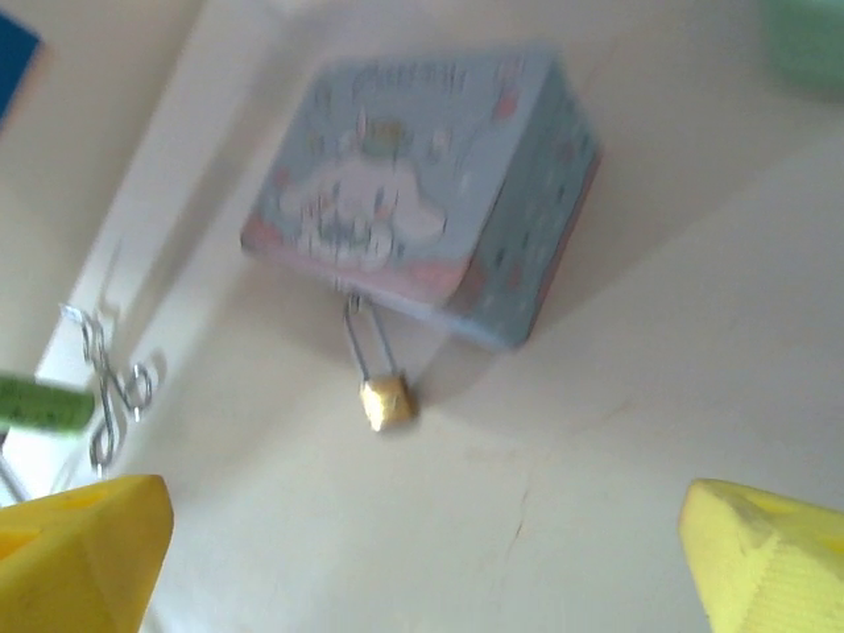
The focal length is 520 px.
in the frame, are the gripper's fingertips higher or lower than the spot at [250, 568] higher
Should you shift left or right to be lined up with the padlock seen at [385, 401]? left
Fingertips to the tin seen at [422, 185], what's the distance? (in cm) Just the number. 17.2
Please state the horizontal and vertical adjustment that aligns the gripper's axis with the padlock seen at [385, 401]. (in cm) 2.1 to the left; 9.6 down
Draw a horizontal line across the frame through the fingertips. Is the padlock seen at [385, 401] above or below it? above
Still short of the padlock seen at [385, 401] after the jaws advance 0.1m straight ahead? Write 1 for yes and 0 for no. 1
